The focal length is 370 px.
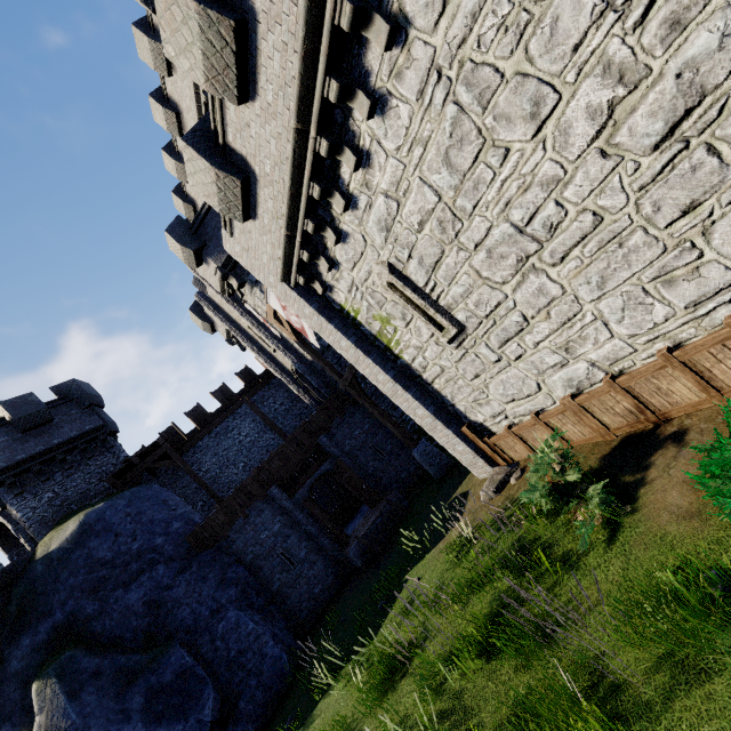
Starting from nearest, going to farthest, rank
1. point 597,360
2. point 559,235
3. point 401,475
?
point 559,235 < point 597,360 < point 401,475

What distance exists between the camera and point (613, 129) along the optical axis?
4.46 meters

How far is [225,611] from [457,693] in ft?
33.4

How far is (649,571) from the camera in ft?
13.8

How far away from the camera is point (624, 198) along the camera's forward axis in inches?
189

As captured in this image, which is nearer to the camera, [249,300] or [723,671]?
[723,671]

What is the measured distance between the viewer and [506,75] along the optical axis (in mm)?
4797

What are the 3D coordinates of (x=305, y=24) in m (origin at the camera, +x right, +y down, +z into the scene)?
(-0.90, -5.15, 5.52)

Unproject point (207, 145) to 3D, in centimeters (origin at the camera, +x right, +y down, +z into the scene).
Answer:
(-379, -527, 877)

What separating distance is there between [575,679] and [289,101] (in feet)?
31.3

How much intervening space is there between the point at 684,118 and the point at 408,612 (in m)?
9.68

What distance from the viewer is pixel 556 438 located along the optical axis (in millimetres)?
6590

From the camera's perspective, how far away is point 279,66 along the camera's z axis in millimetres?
6312

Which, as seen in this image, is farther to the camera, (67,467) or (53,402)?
(53,402)

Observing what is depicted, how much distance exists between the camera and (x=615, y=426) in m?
6.95

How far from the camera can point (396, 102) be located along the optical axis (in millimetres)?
5918

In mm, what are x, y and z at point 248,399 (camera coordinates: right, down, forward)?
(-7738, 2227, 24156)

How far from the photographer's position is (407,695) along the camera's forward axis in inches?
242

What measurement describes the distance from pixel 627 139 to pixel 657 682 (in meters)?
5.88

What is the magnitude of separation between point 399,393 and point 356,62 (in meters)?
7.49

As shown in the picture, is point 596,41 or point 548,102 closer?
point 596,41

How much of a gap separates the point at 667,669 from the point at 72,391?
25094 millimetres

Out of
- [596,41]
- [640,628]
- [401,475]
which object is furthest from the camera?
[401,475]
